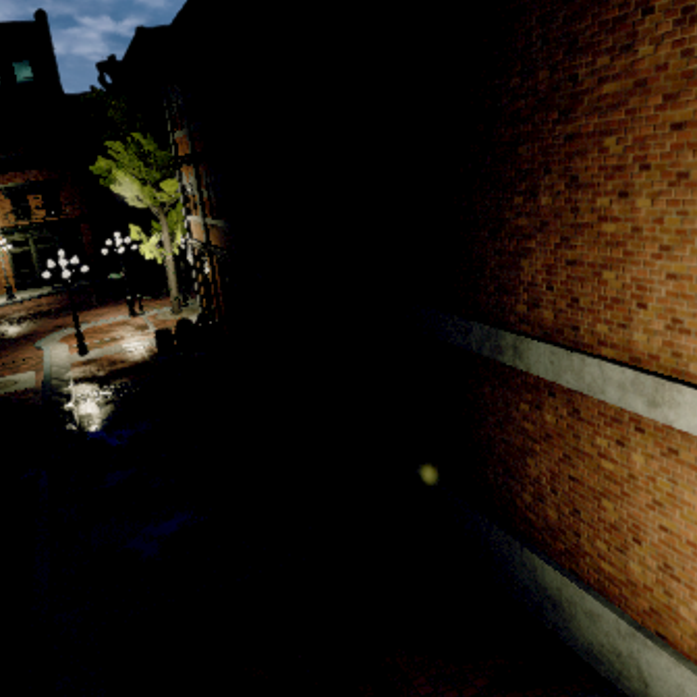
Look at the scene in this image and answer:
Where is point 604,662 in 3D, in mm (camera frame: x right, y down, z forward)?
(2656, 3321, 7229)

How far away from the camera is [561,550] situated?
7.69 metres

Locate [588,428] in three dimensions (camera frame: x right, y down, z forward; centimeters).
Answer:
(235, 80, 686)

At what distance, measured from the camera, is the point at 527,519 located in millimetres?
8160

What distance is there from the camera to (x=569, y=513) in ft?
24.3

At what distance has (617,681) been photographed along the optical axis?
7.11 meters

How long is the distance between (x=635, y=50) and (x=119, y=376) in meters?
17.4

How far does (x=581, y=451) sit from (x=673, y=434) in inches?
47.8

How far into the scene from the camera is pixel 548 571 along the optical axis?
7808 mm

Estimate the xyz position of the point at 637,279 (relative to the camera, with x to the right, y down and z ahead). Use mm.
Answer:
(2435, -594, 5903)

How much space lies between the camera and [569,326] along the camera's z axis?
6.80 meters

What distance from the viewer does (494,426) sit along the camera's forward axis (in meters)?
8.40

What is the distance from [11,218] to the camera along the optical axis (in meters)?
37.2

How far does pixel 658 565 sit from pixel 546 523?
1.57 meters

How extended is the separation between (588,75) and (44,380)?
18628 mm

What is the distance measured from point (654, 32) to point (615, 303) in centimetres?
221

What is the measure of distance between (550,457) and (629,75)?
12.9 feet

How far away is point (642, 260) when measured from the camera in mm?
5822
